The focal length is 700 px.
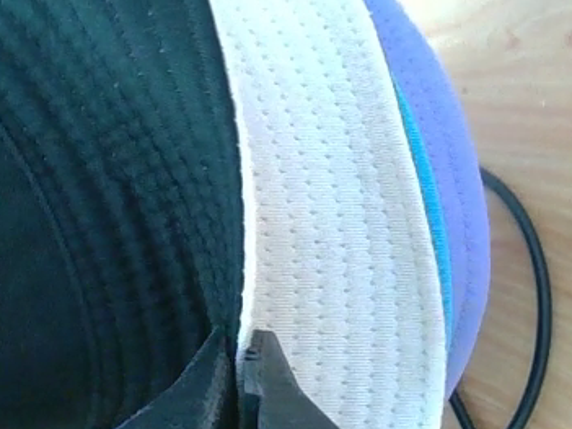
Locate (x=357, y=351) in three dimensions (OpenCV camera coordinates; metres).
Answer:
(0.015, 0.028, 0.143)

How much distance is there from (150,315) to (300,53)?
3.13 inches

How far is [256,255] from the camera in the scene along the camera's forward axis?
14.1 cm

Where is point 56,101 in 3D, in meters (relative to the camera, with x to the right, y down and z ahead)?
(-0.060, -0.029, 0.183)

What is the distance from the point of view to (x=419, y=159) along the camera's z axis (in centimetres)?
14.9

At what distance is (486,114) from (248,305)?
0.629 ft

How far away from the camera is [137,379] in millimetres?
184

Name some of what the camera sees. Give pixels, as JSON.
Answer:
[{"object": "black wire stand", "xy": [545, 325]}]

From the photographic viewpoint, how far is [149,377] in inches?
7.24

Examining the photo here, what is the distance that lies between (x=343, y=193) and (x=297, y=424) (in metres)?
0.07

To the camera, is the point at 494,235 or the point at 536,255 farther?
the point at 494,235

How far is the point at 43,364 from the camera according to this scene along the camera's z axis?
179 millimetres

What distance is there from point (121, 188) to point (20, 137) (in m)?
0.03

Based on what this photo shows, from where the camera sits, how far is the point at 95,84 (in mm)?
182

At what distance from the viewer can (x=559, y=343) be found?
245mm

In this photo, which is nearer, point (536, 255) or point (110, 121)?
point (110, 121)

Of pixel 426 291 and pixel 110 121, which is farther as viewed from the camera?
pixel 110 121

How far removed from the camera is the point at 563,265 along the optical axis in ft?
0.82
